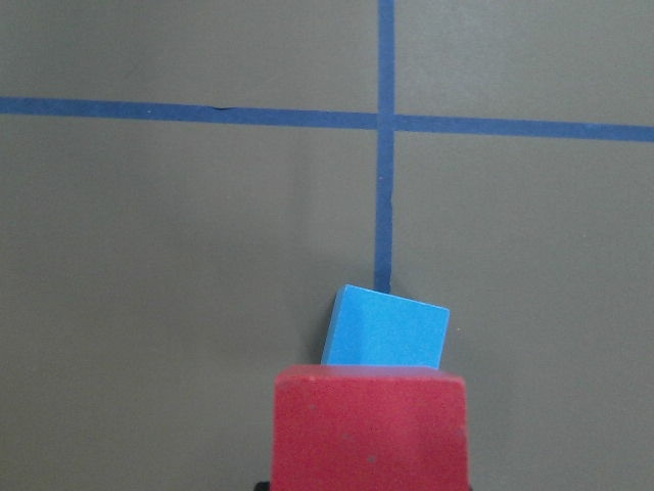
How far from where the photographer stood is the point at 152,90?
0.272m

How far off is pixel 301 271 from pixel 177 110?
4.59 inches

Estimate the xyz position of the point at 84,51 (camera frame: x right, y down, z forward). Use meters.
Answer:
(-0.140, -0.113, 0.273)

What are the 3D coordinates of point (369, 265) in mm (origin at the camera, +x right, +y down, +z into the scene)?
(24, 10, 269)

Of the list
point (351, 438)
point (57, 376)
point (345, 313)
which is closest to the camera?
point (351, 438)

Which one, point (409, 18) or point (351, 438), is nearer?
point (351, 438)

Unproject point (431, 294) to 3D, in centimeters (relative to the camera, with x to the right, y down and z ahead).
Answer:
(5.9, 2.6, 26.9)

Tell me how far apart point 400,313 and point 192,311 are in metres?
0.114

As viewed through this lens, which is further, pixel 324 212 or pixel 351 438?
pixel 324 212

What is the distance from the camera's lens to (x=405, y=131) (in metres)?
0.278

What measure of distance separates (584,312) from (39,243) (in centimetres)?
30.9

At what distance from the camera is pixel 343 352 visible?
0.224 m

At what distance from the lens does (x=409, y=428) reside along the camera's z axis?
0.451 feet

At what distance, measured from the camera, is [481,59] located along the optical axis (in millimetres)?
286

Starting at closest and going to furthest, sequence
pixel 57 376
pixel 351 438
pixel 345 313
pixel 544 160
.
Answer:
pixel 351 438 → pixel 345 313 → pixel 57 376 → pixel 544 160

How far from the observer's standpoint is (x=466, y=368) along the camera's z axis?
10.47 inches

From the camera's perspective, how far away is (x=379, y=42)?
28.3cm

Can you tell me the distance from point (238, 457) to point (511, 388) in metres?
0.155

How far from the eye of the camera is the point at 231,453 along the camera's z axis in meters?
0.253

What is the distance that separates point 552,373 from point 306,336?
0.141 metres

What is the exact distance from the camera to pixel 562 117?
28.5 cm

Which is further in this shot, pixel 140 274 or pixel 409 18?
pixel 409 18

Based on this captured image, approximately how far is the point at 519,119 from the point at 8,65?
299 millimetres
